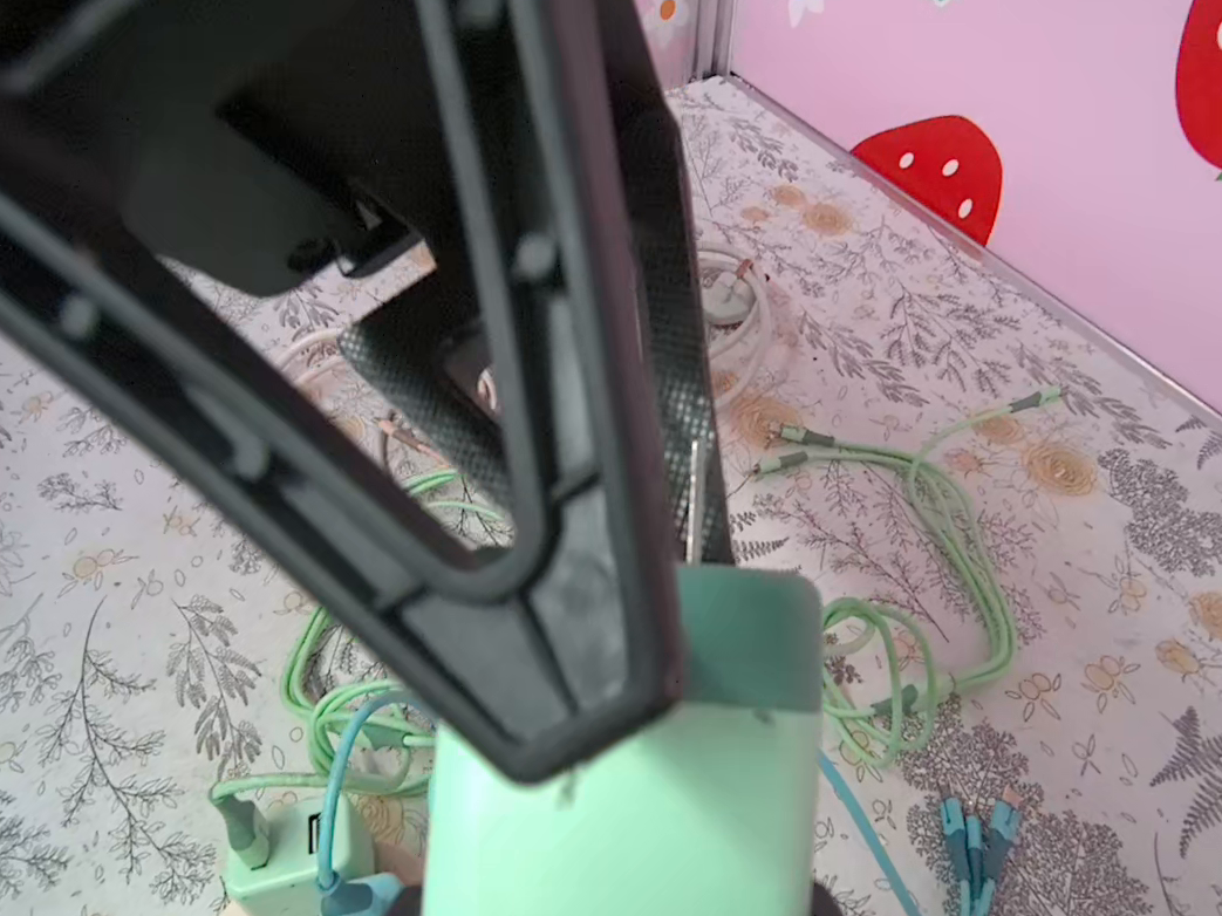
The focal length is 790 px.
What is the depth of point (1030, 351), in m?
0.53
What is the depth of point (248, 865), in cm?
25.2
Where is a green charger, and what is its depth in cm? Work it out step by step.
Pixel: (615, 886)
Edge pixels: (431, 791), (812, 818)
Size in pixels = sqrt((812 - 431)^2 + (818 - 791)^2) = 382 px
Real size ≈ 3.9 cm
Distance from the camera = focal length * real size / size in pixels = 790 * 3.9 / 382 = 8.1 cm
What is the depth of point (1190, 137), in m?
0.48
